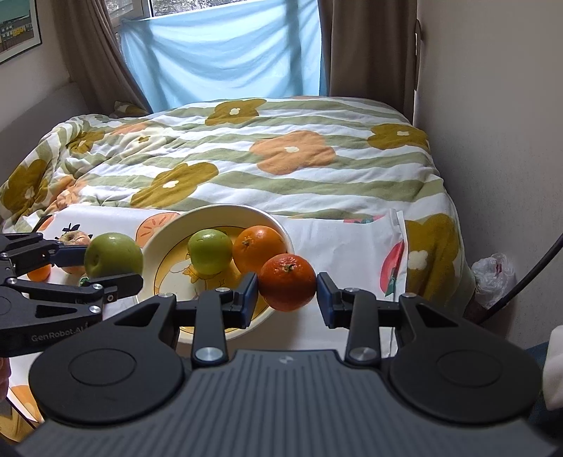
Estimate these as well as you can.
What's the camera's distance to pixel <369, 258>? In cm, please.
about 31.2 cm

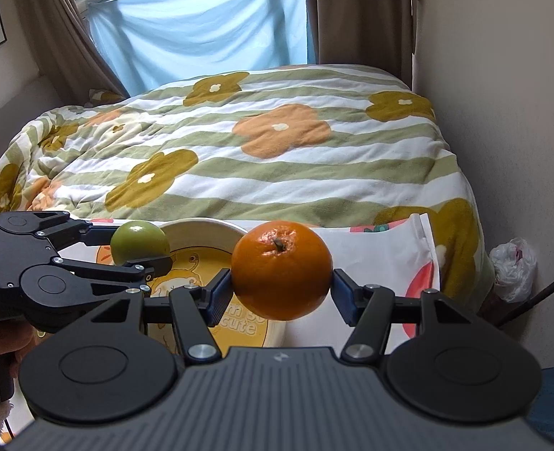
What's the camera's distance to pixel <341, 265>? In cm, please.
about 25.6 cm

